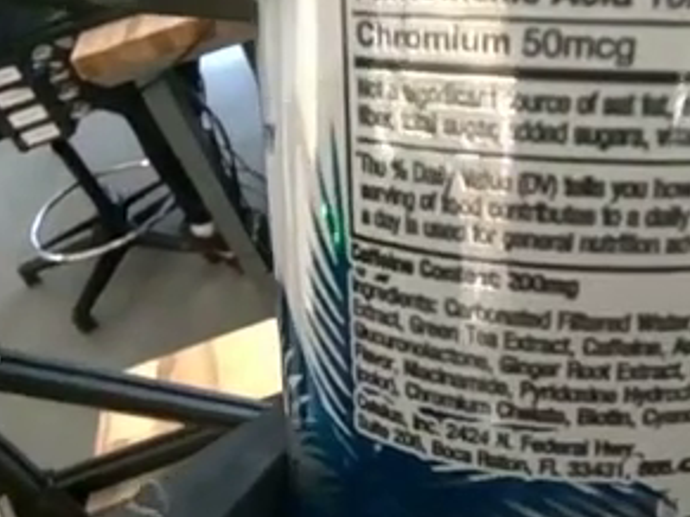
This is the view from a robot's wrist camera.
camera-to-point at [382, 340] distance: 0.06 metres.
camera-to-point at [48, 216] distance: 2.64 metres.
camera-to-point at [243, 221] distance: 1.80 metres.
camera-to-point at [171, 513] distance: 0.07 metres.
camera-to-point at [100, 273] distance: 2.19 metres.
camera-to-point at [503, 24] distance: 0.05 metres.
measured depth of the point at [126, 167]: 2.51 metres.
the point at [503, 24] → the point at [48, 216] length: 2.75 metres.
